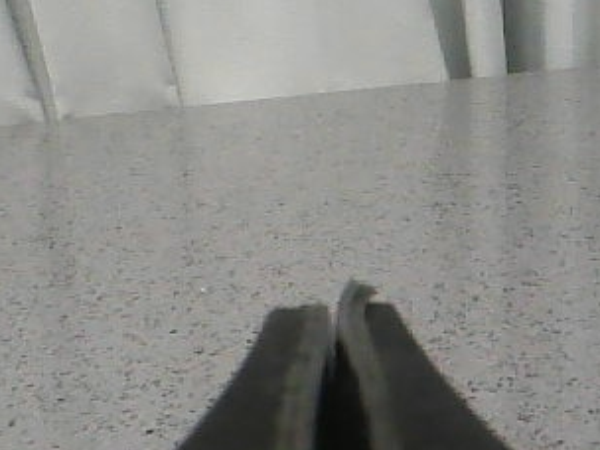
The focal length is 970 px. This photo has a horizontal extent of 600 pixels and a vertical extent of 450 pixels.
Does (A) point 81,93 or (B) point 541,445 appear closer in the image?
(B) point 541,445

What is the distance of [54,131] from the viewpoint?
2.231 feet

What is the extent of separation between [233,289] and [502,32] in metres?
0.374

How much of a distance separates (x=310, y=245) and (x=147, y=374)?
11.7 cm

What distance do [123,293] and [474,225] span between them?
160 mm

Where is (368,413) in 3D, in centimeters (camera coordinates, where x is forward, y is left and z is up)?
(9.3, -0.6, -1.8)

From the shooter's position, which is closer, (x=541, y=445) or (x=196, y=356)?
(x=541, y=445)

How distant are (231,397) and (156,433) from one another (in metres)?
0.228

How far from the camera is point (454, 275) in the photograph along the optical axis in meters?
0.398

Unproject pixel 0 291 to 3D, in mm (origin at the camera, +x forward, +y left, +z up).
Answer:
(433, 131, -28)

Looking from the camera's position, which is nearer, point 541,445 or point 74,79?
point 541,445

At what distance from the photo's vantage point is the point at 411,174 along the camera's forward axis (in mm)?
520

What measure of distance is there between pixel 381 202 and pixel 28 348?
187 mm

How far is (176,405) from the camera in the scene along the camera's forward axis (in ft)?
1.081

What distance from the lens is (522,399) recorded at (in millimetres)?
309

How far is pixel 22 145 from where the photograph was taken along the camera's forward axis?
0.656 m

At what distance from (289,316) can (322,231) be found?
33.7cm

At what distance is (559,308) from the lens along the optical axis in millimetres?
362

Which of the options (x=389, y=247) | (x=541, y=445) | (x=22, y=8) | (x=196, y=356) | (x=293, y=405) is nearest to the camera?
(x=293, y=405)

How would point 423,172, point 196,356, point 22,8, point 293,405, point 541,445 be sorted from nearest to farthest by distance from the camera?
point 293,405 → point 541,445 → point 196,356 → point 423,172 → point 22,8

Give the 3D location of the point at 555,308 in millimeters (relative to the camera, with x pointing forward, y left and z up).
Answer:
(362, -95, -31)

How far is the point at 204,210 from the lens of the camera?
1.646 ft

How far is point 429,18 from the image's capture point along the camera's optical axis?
683mm
